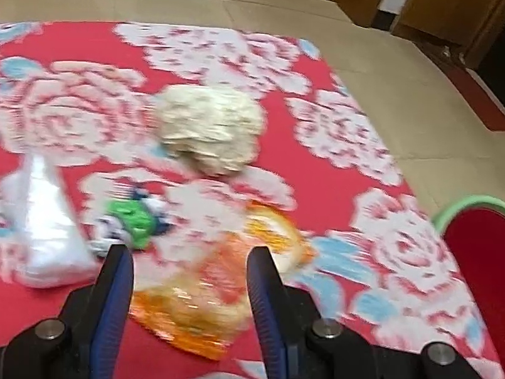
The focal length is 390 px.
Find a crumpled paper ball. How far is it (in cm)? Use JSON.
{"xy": [209, 125], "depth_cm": 22.3}
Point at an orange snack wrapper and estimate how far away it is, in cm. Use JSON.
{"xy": [206, 300], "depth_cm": 17.1}
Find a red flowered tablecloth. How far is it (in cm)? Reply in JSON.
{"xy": [325, 144], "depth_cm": 29.8}
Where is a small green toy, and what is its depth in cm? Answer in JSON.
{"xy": [131, 218], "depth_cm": 19.2}
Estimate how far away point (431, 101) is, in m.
1.607
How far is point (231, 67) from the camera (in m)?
0.338
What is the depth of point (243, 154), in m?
0.234
